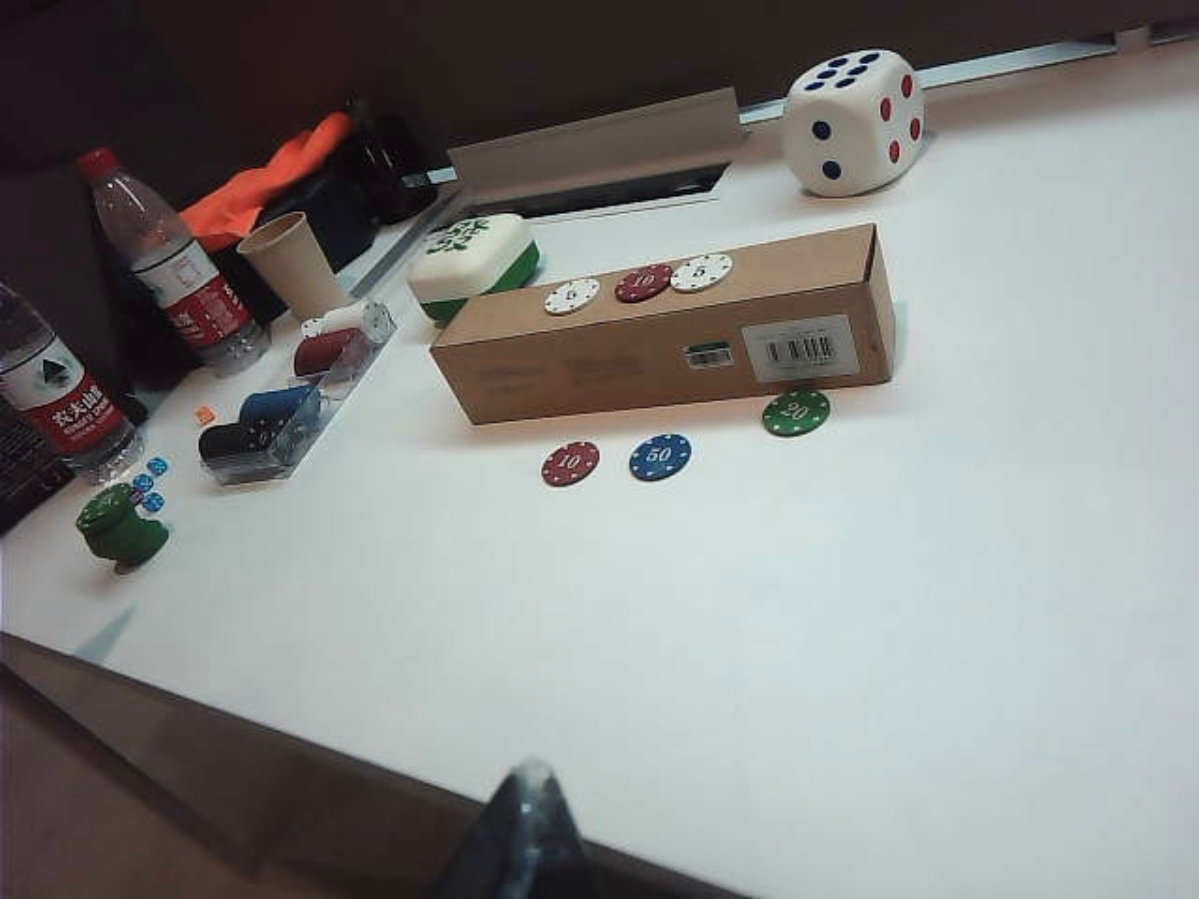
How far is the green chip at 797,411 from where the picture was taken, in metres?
0.485 m
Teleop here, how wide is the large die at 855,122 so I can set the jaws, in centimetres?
10.7 cm
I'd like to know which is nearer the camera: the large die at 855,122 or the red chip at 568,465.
the red chip
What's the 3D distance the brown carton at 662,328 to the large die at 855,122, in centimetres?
24.5 cm
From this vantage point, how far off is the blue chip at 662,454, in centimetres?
50.2 cm
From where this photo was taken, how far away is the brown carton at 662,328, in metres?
0.502 m
